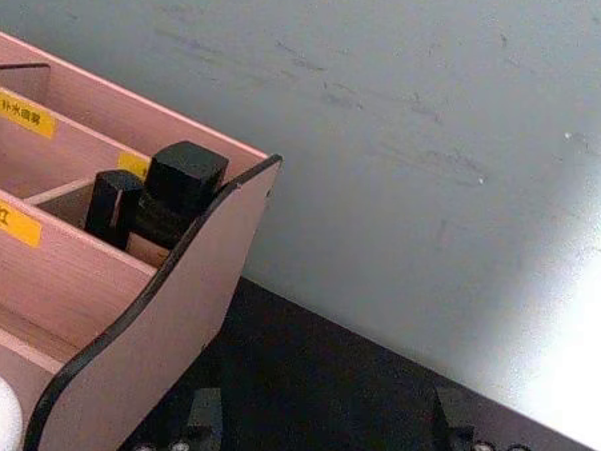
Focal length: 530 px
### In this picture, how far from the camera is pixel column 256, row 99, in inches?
16.1 in

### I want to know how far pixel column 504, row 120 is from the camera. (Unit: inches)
14.3 in

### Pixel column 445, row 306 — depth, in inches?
16.5 in

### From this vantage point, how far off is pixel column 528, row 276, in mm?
393 mm

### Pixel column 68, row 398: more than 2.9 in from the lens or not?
Yep

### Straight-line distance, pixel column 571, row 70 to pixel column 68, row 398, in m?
0.344 m

